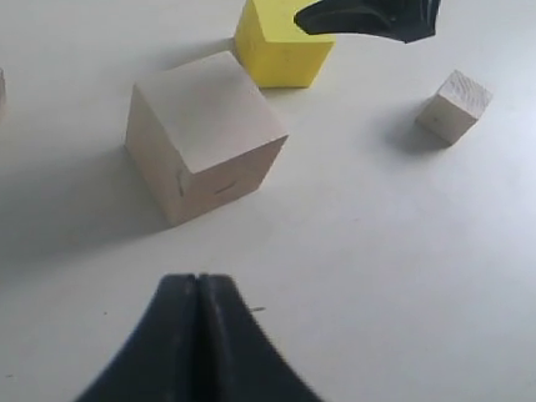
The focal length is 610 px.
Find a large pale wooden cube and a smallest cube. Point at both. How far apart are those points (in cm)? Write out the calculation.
Large pale wooden cube: pixel (205, 135), depth ≈ 39.9 cm
Smallest cube: pixel (455, 109), depth ≈ 51.2 cm
Difference across the image ≈ 21.0 cm
Depth difference = 51.2 - 39.9 = 11.3 cm
Total distance = sqrt(difference across the image^2 + depth difference^2) = sqrt(21.0^2 + 11.3^2) = 23.8 cm
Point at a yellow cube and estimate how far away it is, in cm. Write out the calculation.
Pixel: (280, 56)
Edges: (235, 38), (334, 38)
Span in the image = 334 - 235 = 99 px
Real span ≈ 8.8 cm
Distance from the camera = focal length * real span / span in the image = 610 * 8.8 / 99 = 54.2 cm
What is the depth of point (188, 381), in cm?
8.5
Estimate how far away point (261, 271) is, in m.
0.444
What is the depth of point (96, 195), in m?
0.451
